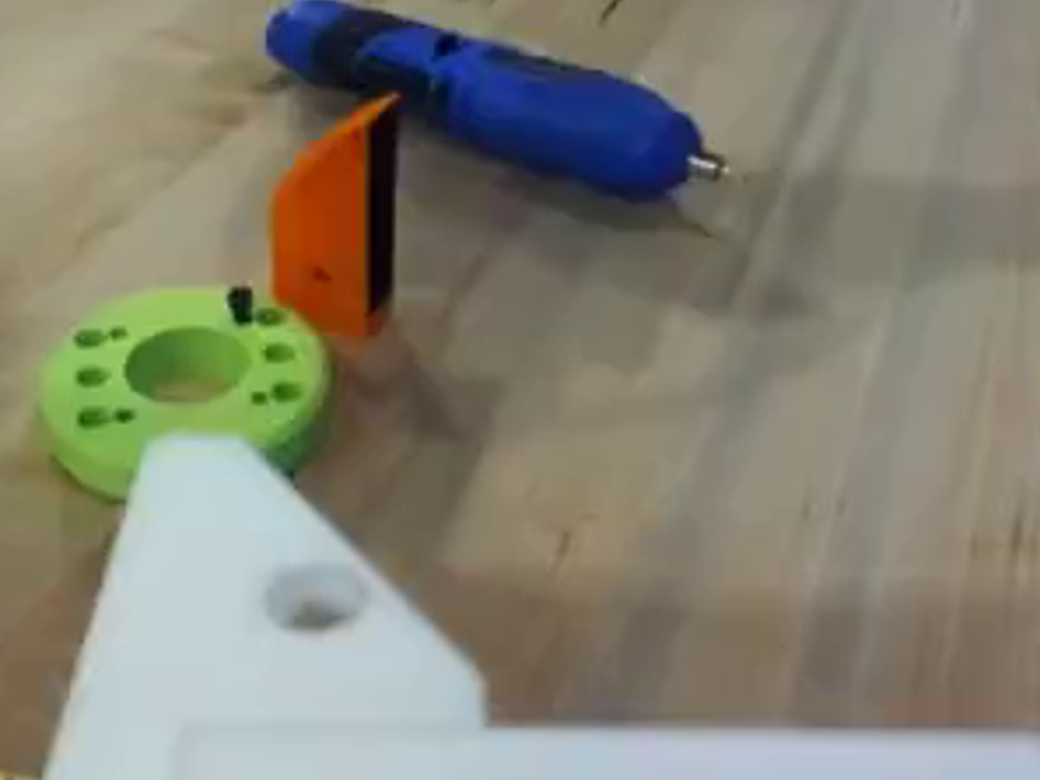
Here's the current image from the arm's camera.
1. Measure the width of the blue screwdriver near column 548, row 113 from the image. No need to be exact.
Around 4 centimeters.
2. Along whichever side is longest, how long is the blue screwdriver near column 548, row 113? No need to be exact.
Around 22 centimeters.
3. How far back from the lens is the blue screwdriver near column 548, row 113? No need to be exact.
Around 52 centimeters.
